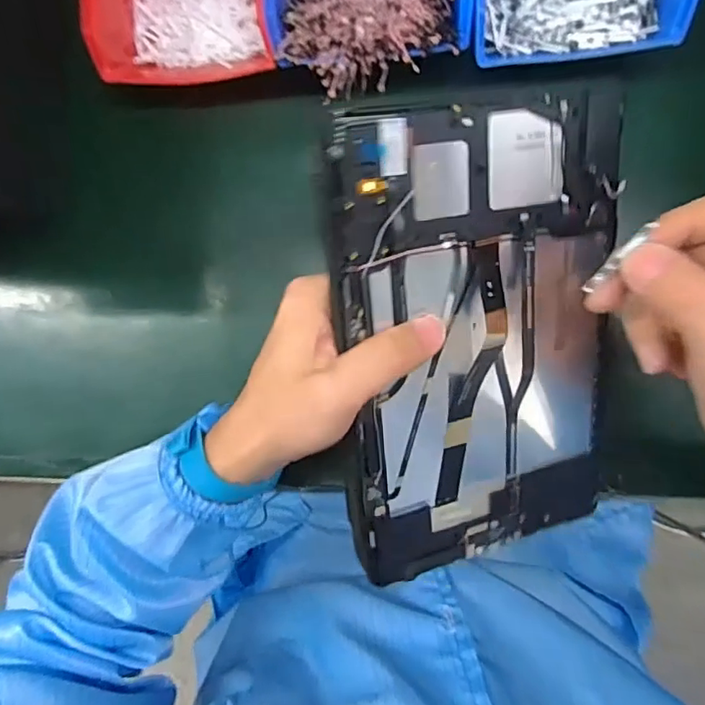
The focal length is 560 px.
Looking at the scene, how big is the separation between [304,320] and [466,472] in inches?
4.86

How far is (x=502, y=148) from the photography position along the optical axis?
9.88 inches

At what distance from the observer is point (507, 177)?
0.844 ft

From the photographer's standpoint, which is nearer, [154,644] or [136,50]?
[154,644]

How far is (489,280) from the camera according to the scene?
0.265 meters

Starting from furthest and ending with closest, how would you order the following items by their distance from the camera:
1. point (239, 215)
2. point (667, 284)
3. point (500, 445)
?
point (239, 215) → point (500, 445) → point (667, 284)

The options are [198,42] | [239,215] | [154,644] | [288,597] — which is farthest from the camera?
[239,215]

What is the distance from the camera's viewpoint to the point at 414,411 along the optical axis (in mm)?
281

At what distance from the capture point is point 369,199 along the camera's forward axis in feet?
0.777

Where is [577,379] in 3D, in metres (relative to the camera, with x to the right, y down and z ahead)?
(0.126, 0.015, 0.315)

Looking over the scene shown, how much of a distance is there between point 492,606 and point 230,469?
20.4cm

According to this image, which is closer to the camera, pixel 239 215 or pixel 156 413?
pixel 156 413

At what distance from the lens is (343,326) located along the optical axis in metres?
0.254

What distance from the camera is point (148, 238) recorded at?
1.561 feet

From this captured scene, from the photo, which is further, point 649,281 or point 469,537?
point 469,537

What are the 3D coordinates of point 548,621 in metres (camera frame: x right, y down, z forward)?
(0.123, 0.169, 0.352)

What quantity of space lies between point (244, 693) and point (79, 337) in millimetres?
260

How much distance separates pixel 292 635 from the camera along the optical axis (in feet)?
1.289

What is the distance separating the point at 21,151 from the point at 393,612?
15.85 inches

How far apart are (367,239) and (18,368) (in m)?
0.309

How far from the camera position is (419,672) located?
1.017ft

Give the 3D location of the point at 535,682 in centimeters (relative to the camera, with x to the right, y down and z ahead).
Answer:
(9.9, 17.8, 30.3)
